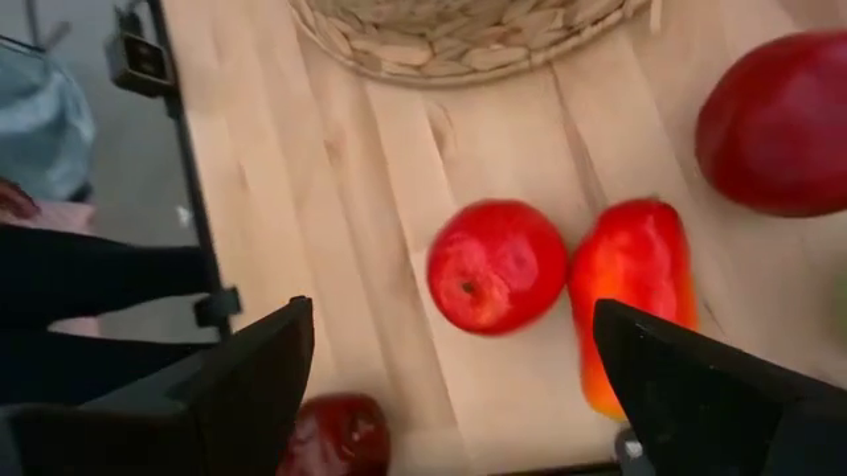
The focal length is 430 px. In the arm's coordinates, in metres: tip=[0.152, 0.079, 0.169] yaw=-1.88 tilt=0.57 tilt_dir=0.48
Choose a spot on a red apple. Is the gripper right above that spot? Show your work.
Red apple: at (498, 253)
Spot straight below the gripper: (537, 283)
Gap right in the picture ~ -0.020 m
Gap up in the picture ~ 0.016 m
Picture right, in the arm's axes = (cos(yaw), sin(yaw)) = (cos(-1.88), sin(-1.88)) = (-0.304, -0.953)
Picture up, in the arm's axes = (-sin(yaw), cos(yaw)) = (0.953, -0.304)
Move = gap right * picture right + gap up * picture up = -0.020 * (-0.304, -0.953) + 0.016 * (0.953, -0.304) = (0.021, 0.014) m
Goal = tip + move = (0.152, 0.079) + (0.021, 0.014) = (0.173, 0.093) m
Distance to move = sqrt(0.021**2 + 0.014**2) = 0.025 m
Lined up (within 0.02 m)? 0.025 >= 0.02, so no
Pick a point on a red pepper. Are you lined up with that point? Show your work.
Red pepper: at (339, 443)
Spot straight below the gripper: (537, 283)
Gap right in the picture ~ -0.124 m
Gap up in the picture ~ -0.107 m
Picture right, in the arm's axes = (cos(yaw), sin(yaw)) = (cos(-1.88), sin(-1.88)) = (-0.304, -0.953)
Picture up, in the arm's axes = (-sin(yaw), cos(yaw)) = (0.953, -0.304)
Move = gap right * picture right + gap up * picture up = -0.124 * (-0.304, -0.953) + (-0.107) * (0.953, -0.304) = (-0.064, 0.151) m
Goal = tip + move = (0.152, 0.079) + (-0.064, 0.151) = (0.088, 0.230) m
Distance to move = sqrt((-0.064)**2 + 0.151**2) = 0.164 m
Lined up (within 0.02 m)? 0.164 >= 0.02, so no
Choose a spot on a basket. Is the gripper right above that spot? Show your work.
Basket: at (413, 41)
Spot straight below the gripper: (537, 283)
Gap right in the picture ~ -0.093 m
Gap up in the picture ~ 0.166 m
Picture right, in the arm's axes = (cos(yaw), sin(yaw)) = (cos(-1.88), sin(-1.88)) = (-0.304, -0.953)
Picture up, in the arm's axes = (-sin(yaw), cos(yaw)) = (0.953, -0.304)
Move = gap right * picture right + gap up * picture up = -0.093 * (-0.304, -0.953) + 0.166 * (0.953, -0.304) = (0.186, 0.038) m
Goal = tip + move = (0.152, 0.079) + (0.186, 0.038) = (0.338, 0.117) m
Distance to move = sqrt(0.186**2 + 0.038**2) = 0.190 m
Lined up (within 0.02 m)? 0.190 >= 0.02, so no
